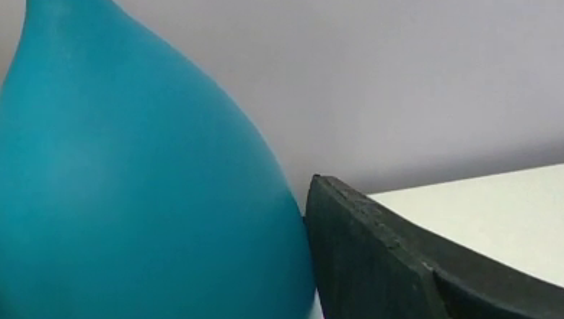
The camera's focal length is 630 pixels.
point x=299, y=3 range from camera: 554 millimeters
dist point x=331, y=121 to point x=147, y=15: 205 millimeters
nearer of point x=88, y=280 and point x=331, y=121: point x=88, y=280
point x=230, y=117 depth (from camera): 122 millimeters
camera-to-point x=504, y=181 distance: 614 millimeters
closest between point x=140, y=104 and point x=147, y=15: point x=140, y=104
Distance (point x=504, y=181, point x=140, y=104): 552 millimeters
